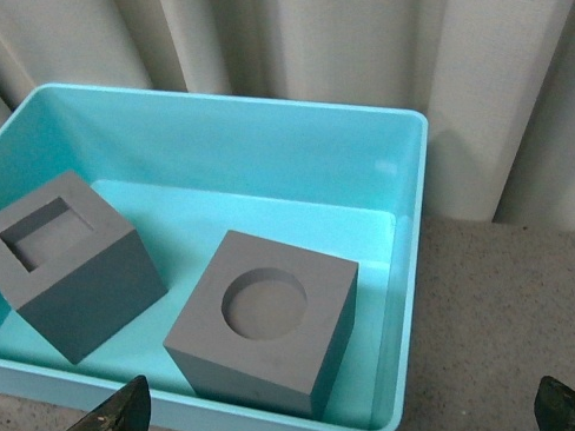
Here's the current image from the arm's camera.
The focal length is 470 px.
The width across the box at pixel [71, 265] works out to 8.8 cm.
